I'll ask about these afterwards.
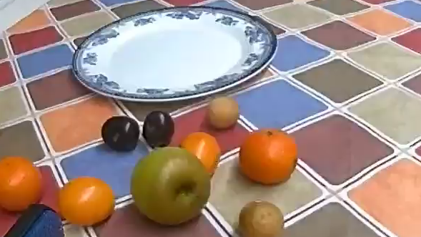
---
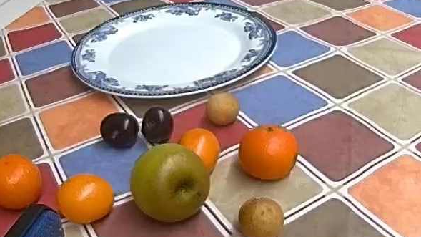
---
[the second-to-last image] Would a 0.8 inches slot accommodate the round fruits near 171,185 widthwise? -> No
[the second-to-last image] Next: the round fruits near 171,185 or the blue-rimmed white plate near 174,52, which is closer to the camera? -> The round fruits is the nearer one.
